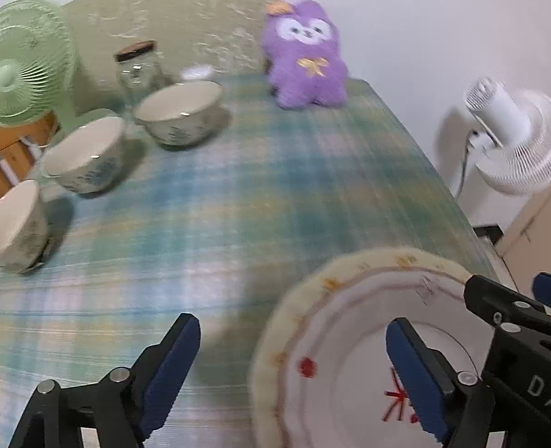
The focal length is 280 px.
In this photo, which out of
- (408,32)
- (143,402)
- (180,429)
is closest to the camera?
(143,402)

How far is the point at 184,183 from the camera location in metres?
0.333

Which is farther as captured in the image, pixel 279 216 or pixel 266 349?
pixel 279 216

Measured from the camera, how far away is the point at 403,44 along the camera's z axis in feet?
1.591

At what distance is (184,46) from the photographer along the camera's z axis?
0.469m

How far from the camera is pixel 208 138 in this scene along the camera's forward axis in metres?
0.396

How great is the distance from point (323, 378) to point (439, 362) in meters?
0.097

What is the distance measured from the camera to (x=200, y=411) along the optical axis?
6.74 inches

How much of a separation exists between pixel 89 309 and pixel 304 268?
0.712 feet

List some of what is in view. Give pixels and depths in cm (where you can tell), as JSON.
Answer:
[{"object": "purple plush toy", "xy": [304, 54], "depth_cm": 39.8}, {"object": "glass jar", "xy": [139, 70]}, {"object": "green fan", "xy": [19, 60]}]

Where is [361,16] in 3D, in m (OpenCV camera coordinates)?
(0.166, -0.426, 0.444)

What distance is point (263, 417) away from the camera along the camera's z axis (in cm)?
13.5

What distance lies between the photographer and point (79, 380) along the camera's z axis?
0.179 m

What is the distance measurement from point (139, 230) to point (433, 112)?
28.41 inches

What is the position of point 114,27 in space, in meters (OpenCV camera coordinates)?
(-0.328, -0.399, 0.400)

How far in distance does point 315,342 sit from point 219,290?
10.9 cm

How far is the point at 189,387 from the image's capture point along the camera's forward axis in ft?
0.602

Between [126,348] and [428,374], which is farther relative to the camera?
[126,348]
